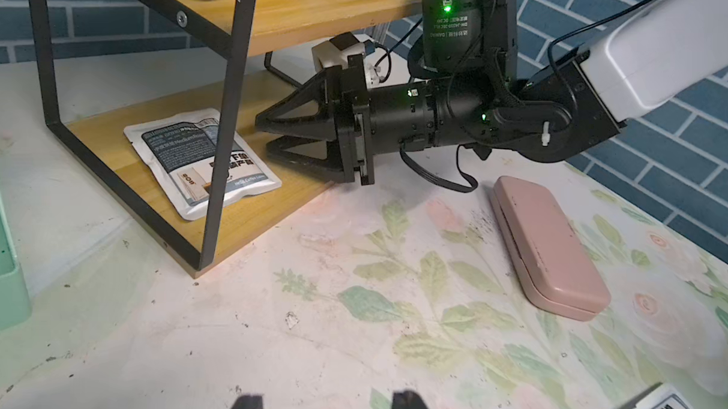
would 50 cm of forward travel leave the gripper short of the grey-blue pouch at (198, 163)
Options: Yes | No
No
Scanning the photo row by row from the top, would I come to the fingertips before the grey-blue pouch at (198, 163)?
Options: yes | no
no
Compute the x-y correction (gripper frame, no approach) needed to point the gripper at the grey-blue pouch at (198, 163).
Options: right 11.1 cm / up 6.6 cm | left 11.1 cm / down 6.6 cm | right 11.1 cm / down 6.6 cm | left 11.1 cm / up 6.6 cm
left 11.1 cm / down 6.6 cm
